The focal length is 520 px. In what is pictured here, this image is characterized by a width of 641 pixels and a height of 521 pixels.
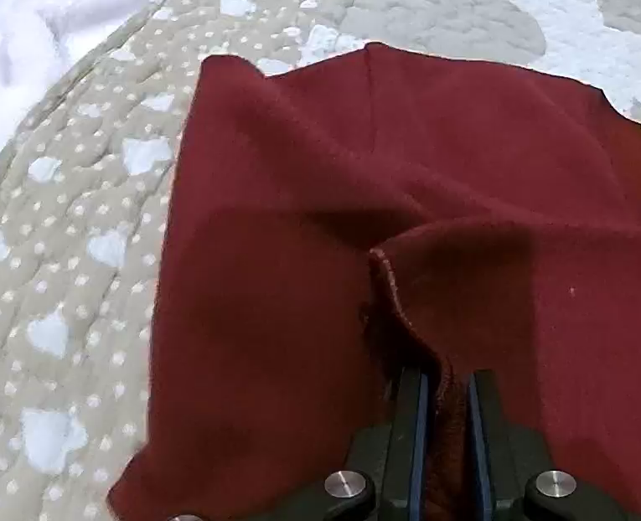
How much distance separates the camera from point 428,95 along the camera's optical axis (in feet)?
0.618

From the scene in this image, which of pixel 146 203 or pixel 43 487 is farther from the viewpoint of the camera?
pixel 146 203

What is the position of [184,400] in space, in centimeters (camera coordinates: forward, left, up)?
(11.1, 3.2, -3.1)

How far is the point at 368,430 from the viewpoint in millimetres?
94

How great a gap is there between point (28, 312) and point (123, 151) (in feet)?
0.211

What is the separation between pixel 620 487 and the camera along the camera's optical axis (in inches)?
3.90

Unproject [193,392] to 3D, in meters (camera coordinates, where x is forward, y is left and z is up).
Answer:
(0.112, 0.030, -0.029)

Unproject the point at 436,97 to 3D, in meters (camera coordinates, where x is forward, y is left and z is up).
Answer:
(0.188, -0.043, 0.063)

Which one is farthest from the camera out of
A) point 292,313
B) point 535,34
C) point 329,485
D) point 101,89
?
point 535,34

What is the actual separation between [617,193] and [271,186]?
13.3cm

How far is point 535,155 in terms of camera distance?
0.587ft

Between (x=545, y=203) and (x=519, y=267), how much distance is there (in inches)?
1.98

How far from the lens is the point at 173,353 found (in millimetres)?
118

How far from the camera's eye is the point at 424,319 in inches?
4.70

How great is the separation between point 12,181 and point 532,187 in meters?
0.179

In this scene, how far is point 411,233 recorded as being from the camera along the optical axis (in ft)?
0.422

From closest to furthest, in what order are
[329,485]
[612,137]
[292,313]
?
[329,485], [292,313], [612,137]

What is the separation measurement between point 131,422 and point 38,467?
0.096 ft

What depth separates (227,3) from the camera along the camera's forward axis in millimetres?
219

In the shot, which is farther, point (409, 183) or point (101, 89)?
point (101, 89)

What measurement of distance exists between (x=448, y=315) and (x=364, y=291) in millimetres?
21

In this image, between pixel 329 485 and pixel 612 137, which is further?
pixel 612 137

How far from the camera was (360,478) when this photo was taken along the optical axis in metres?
0.078
